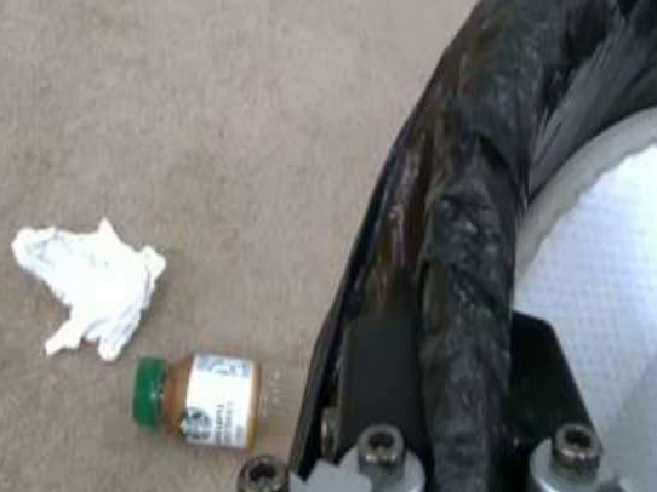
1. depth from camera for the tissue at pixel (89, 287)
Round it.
50 centimetres
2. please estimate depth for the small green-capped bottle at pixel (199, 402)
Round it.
45 centimetres
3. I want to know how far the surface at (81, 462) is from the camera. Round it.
45 centimetres
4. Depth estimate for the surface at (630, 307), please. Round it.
17 centimetres
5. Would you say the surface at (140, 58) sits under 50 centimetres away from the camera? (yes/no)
no
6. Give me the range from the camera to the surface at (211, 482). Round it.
46 centimetres
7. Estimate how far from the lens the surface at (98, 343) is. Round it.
50 centimetres
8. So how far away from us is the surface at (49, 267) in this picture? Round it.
50 centimetres
